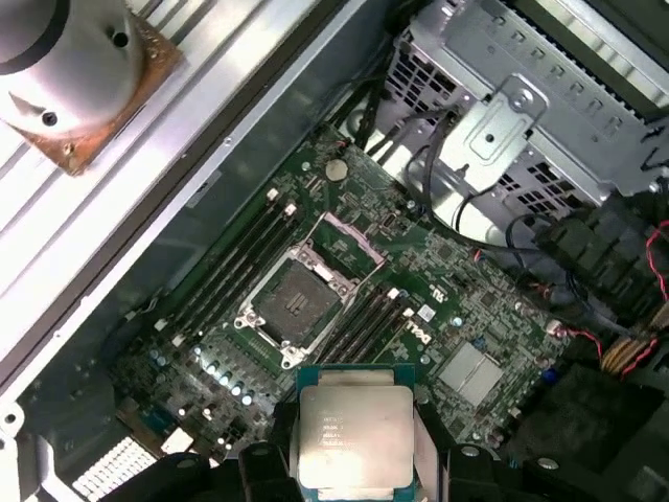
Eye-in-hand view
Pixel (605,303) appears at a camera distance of 13.1 in.
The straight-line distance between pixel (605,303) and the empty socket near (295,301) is 10.1 in.
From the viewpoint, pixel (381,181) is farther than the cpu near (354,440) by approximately 9.0 in.
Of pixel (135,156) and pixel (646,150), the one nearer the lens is pixel (646,150).
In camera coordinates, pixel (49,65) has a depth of 12.0 in.
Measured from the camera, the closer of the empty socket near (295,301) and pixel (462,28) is pixel (462,28).
